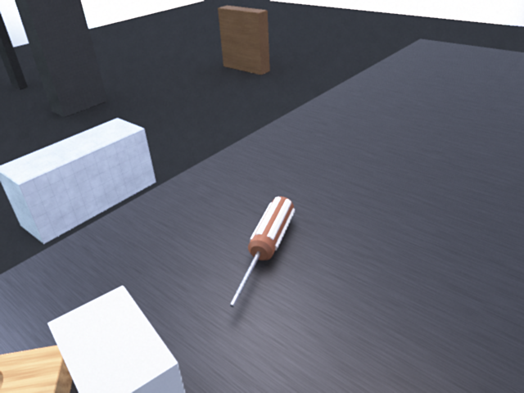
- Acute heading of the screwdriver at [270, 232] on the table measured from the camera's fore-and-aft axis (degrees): 21
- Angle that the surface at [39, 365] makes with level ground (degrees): 0
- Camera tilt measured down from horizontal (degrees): 34
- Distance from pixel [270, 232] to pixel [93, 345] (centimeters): 16
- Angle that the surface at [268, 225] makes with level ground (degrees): 7
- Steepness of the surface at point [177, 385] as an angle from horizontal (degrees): 90
